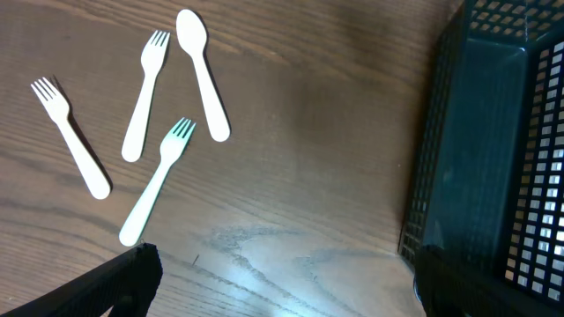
If the dark basket at [485, 212] swapped spots with whatever lies at the centre of the frame, would the centre item head right or left?

right

Which way, right or left, should you tell someone standing behind the camera and facing the same way to turn so the dark basket at [485, 212] is straight ahead?

right

